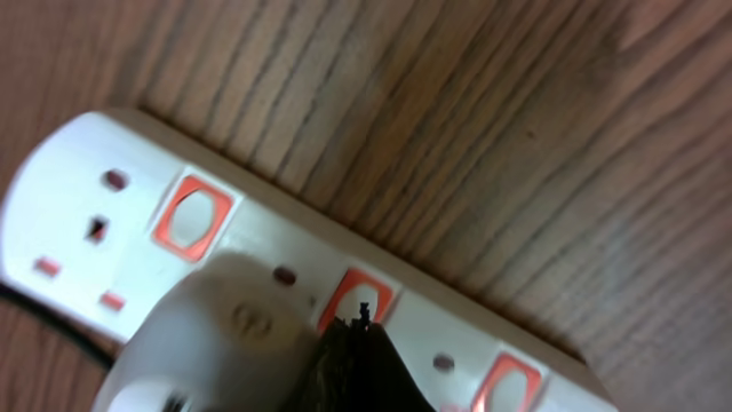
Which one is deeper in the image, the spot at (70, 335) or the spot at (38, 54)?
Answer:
The spot at (70, 335)
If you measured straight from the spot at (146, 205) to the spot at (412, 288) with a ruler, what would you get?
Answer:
80 millimeters
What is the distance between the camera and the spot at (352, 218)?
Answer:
124 millimeters
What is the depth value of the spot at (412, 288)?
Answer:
112 millimeters
